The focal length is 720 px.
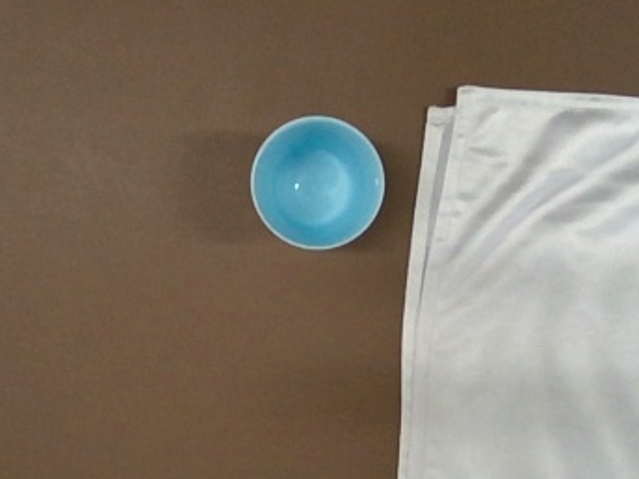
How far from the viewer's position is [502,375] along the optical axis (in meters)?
0.51

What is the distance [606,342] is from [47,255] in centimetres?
39.9

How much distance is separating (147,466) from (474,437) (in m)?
0.24

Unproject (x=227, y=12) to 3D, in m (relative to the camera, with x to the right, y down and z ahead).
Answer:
(-0.063, -0.153, 0.496)

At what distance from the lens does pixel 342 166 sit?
497mm

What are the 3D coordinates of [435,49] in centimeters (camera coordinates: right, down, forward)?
(7.9, -12.9, 50.3)

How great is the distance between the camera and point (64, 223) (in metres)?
0.49

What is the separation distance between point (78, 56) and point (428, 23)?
23.8cm

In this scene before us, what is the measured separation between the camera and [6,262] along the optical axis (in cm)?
49.4

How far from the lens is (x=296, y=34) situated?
0.50 meters

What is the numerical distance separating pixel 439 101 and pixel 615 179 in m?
0.14

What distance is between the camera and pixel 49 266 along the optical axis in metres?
0.49

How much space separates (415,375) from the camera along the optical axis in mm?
508

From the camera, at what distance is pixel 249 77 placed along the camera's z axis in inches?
19.63

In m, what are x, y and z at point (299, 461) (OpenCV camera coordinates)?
(-0.014, 0.160, 0.507)

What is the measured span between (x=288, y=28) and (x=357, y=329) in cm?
21.2

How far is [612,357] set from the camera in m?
0.51

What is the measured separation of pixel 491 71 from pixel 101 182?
0.28 m
